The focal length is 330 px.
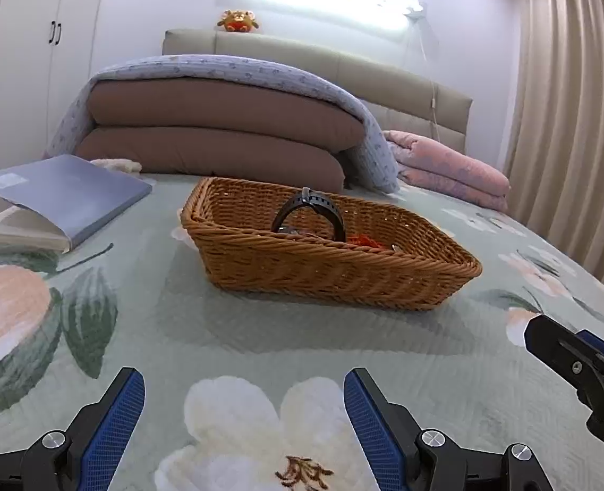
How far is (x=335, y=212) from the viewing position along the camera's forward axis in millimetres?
274

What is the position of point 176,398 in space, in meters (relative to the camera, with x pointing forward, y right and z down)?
(0.159, -0.069, 0.085)

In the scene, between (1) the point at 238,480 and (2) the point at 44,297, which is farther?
(2) the point at 44,297

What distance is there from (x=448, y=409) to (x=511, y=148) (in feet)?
8.04

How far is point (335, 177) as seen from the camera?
74.4 centimetres

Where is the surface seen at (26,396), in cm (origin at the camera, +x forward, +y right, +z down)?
(12.1, -15.3, 8.2)

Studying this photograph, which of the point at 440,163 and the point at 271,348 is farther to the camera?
the point at 440,163

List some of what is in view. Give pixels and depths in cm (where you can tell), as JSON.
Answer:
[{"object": "red trinket", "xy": [365, 241]}, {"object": "black watch", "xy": [309, 210]}, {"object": "grey-blue book", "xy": [62, 192], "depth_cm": 32.9}, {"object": "pink blanket", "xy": [450, 171], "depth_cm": 132.6}, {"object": "woven wicker basket", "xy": [333, 277], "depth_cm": 27.4}]

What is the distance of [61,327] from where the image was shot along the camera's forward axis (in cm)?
17.9

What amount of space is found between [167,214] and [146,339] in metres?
0.26

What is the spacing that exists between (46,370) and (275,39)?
6.066ft

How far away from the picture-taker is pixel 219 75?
62.3 cm

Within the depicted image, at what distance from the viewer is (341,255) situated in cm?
24.3

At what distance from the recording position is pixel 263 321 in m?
0.25

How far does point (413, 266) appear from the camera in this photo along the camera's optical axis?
26.0 centimetres

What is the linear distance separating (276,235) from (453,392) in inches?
7.06

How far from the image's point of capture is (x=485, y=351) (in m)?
0.27
